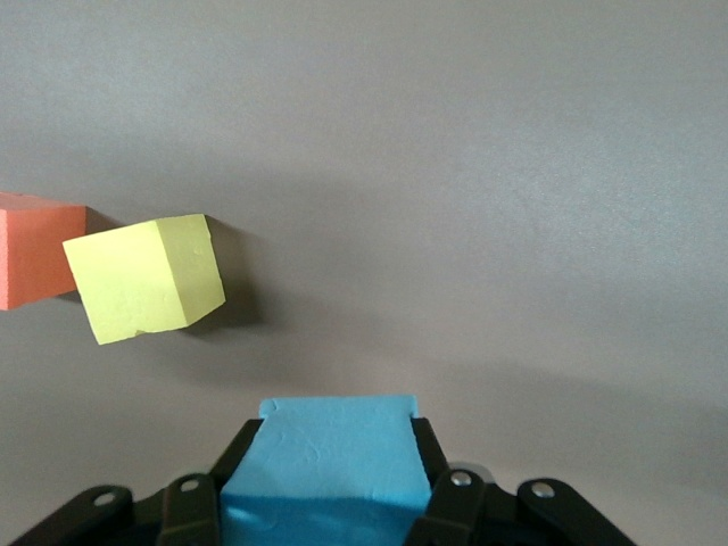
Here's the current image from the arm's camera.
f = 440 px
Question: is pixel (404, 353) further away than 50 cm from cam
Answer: No.

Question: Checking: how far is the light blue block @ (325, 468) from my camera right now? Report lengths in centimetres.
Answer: 12.4 cm.

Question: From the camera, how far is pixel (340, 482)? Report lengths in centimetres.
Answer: 11.7 cm.

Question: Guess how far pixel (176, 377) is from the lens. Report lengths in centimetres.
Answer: 31.8 cm.

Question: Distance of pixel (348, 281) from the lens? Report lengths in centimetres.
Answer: 29.4 cm.

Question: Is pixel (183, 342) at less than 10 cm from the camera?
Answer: No.

